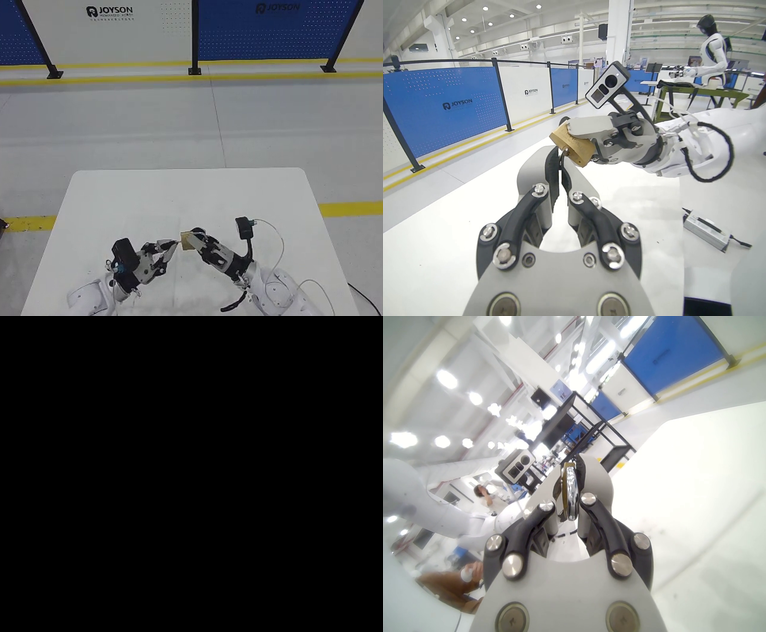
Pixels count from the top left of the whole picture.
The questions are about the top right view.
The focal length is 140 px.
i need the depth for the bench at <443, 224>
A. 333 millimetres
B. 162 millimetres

A.

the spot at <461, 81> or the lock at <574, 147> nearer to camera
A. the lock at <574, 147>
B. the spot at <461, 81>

A.

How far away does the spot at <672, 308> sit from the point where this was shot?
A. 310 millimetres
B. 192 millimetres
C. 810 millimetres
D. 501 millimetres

B.

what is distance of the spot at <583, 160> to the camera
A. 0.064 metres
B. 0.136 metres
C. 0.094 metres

B.

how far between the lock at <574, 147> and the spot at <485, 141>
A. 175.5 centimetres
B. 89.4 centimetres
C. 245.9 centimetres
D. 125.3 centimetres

C.

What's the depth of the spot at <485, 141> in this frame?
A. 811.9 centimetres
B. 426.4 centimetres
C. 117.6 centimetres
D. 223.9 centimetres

D.

